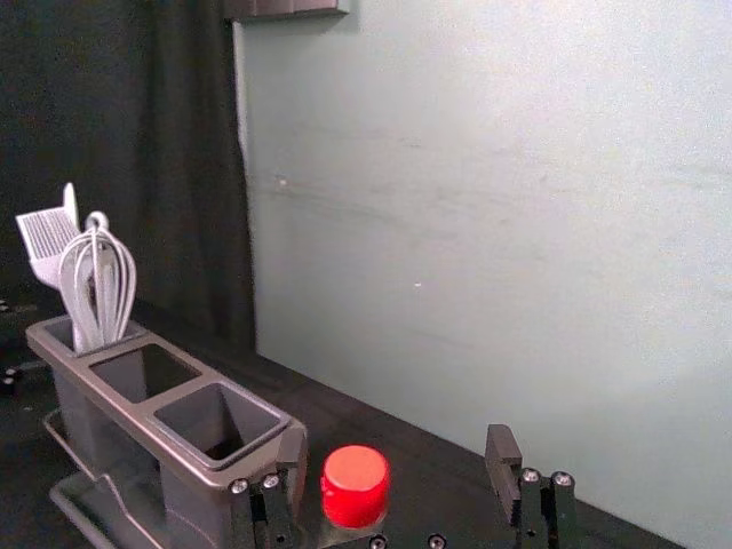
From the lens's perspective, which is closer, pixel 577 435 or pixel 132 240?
pixel 577 435

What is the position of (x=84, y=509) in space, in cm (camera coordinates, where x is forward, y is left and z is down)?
(36.2, 22.8, 19.0)

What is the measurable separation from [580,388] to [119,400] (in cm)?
64.3

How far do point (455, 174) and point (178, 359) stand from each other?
1.741ft

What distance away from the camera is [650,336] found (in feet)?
2.004

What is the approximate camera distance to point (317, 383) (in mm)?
556

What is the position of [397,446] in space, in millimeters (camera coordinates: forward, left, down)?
(465, -33, 177)

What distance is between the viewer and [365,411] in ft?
1.682

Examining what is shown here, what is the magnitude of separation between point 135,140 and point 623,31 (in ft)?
2.609

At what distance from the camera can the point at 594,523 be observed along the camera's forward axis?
38.5 cm

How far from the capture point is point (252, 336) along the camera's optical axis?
3.446 feet

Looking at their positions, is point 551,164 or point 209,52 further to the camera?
point 209,52

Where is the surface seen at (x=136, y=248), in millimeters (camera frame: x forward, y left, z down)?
(901, 459, -54)

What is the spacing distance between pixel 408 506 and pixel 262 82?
0.788m

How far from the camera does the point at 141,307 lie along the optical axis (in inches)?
29.54

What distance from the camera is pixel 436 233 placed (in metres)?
0.752

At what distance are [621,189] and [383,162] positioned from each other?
1.200 ft

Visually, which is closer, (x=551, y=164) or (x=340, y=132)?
(x=551, y=164)

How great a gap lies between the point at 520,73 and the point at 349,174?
0.329 m

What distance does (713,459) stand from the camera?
607 mm

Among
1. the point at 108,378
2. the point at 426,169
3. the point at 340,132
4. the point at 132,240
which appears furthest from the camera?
the point at 132,240

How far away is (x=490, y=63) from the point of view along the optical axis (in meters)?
0.634

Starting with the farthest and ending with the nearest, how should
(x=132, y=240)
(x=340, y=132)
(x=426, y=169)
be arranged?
(x=132, y=240)
(x=340, y=132)
(x=426, y=169)
